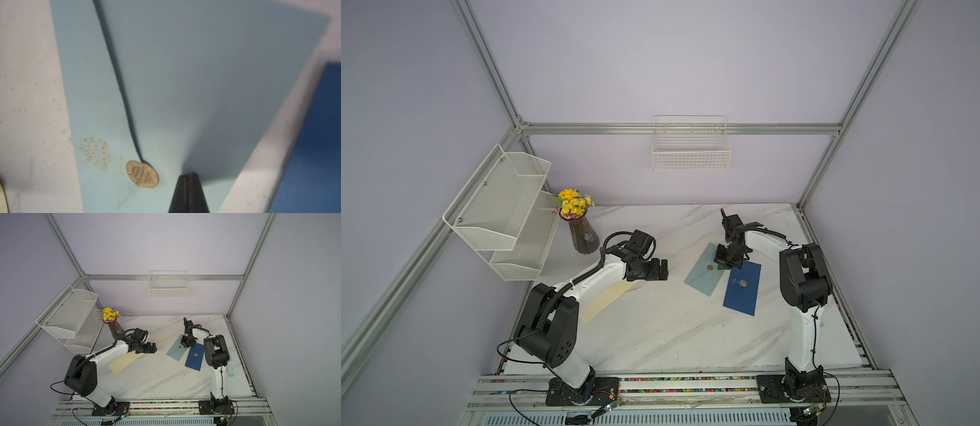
Between the light blue envelope at 208,77 and the surface at 51,175, the one lying at greater depth is the surface at 51,175.
Looking through the camera, the surface at 36,123 is about 0.138 metres away.
From the viewpoint of this photo, the surface at 232,122 is 0.074 metres away.
Measured from the camera, the surface at 22,34 is 0.098 metres away.
The surface at 240,175 appears at a camera distance of 0.088 metres.
